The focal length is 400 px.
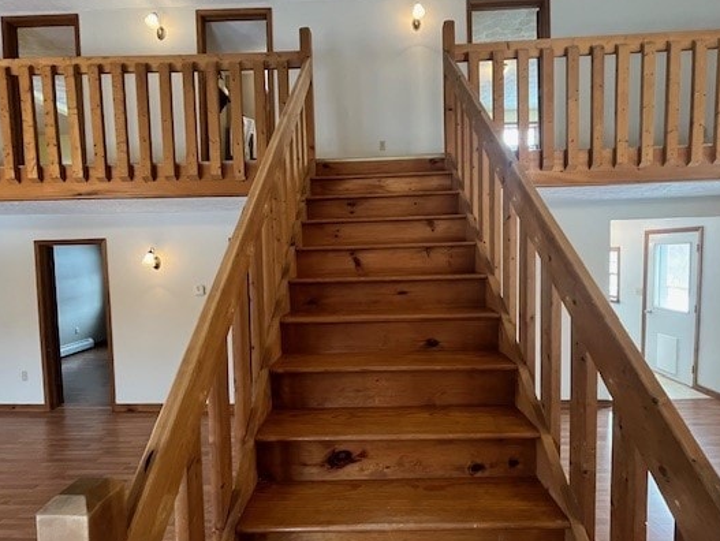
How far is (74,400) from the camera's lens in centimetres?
500

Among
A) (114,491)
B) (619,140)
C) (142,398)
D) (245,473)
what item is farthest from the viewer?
(142,398)

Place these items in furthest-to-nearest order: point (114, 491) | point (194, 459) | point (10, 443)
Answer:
point (10, 443), point (194, 459), point (114, 491)

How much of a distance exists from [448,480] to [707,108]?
4.46 m

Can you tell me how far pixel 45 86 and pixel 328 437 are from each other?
3.31 m

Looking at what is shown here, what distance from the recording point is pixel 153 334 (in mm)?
4543

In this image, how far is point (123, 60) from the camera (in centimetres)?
290

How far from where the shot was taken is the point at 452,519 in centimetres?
133

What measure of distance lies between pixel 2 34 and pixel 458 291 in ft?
18.1

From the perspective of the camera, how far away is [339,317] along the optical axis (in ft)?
6.65

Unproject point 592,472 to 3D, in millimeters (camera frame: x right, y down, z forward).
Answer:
(727, 630, 1264)

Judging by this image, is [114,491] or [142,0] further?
[142,0]

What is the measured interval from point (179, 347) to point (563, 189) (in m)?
4.14

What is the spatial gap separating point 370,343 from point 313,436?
60cm

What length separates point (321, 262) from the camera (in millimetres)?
2474

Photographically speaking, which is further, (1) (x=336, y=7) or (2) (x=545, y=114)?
(1) (x=336, y=7)

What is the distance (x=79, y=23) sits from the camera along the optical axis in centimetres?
433

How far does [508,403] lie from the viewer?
177 centimetres

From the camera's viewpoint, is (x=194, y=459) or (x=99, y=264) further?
(x=99, y=264)

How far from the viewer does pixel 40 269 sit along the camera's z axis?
15.1 ft

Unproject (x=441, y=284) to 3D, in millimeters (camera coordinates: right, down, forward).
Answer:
(455, 78, 2235)

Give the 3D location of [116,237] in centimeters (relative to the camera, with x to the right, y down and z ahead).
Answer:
(-266, -37, 448)

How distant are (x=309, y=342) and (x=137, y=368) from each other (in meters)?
3.42
